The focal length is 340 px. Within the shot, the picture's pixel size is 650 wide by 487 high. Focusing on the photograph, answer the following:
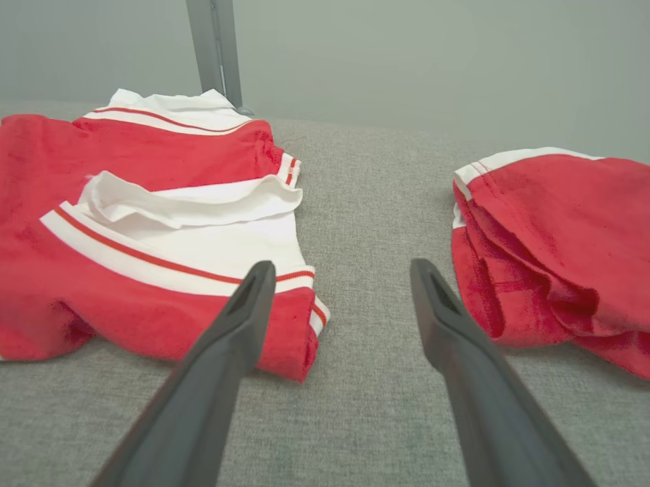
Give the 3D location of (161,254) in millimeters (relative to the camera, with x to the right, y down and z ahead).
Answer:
(-86, 6, 178)

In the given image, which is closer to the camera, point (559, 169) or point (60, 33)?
point (559, 169)

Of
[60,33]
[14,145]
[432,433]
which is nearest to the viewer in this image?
[432,433]

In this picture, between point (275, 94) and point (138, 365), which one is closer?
point (138, 365)

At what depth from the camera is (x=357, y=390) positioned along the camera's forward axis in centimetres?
15.4

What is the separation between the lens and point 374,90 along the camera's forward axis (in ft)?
1.972

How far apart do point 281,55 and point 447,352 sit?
0.619 m

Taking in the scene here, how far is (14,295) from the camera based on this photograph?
0.463 ft

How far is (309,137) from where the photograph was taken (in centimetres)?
32.4

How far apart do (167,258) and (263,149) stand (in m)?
0.128

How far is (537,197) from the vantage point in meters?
0.204

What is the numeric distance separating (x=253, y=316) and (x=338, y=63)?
0.592 m

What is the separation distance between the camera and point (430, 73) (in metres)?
0.569

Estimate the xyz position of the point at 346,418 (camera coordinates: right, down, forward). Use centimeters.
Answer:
(0.9, 7.7, 14.6)

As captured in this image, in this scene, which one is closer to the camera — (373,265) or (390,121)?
(373,265)

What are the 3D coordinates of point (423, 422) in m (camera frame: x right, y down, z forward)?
(0.043, 0.080, 0.148)

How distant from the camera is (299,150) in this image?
11.85 inches

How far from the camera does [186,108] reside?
1.068 ft

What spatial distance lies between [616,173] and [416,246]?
0.475 ft

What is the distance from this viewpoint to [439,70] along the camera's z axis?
22.29 inches

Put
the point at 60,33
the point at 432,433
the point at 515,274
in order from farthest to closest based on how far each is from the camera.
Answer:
the point at 60,33, the point at 515,274, the point at 432,433

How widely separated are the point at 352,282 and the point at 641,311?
135 mm

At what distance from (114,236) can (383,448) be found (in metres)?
0.168
